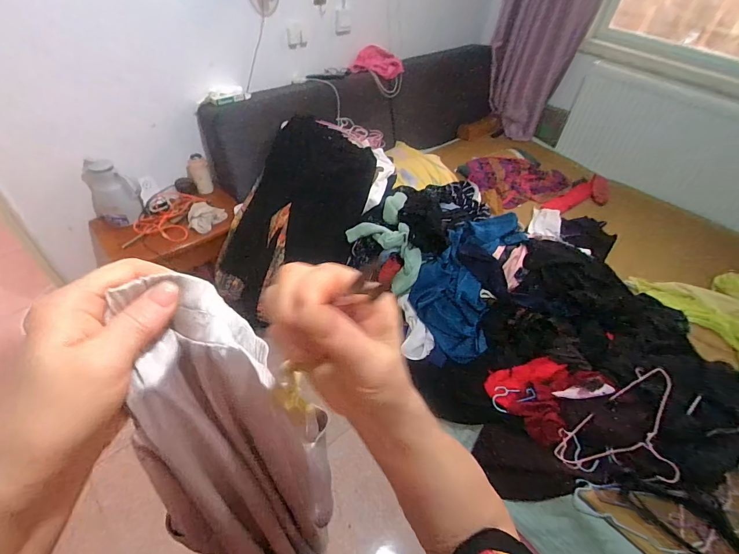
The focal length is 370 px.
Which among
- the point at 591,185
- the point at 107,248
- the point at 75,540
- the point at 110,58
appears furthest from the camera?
the point at 591,185

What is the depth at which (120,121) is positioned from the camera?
4.921 feet

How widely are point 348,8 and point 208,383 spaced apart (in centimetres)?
211.0

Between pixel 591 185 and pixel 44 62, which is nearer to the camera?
pixel 44 62

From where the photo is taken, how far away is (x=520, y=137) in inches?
94.72

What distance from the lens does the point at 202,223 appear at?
5.151ft

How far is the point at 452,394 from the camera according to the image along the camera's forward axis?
129.9 cm

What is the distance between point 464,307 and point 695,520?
2.823 feet

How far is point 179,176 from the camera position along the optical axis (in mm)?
1675

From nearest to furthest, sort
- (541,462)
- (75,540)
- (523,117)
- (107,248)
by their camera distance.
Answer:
(541,462), (75,540), (107,248), (523,117)

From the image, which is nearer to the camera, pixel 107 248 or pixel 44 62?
pixel 44 62

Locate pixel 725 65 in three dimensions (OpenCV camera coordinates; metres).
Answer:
(1.695, -1.004, 1.766)

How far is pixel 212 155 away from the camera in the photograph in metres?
1.681

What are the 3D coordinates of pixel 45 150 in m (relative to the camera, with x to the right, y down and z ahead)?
(-1.223, -0.476, 1.402)

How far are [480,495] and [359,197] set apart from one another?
1389 millimetres

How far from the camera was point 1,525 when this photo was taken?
7.09 inches

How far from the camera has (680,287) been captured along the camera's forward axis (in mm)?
1378

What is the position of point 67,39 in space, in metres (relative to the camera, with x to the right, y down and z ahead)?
(-1.049, -0.824, 1.290)

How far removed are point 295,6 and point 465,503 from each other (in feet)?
6.383

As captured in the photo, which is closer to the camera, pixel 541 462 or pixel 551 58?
pixel 541 462

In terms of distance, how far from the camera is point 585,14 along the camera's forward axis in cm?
200.3

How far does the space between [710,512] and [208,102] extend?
2262 millimetres

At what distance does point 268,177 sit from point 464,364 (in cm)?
114.9
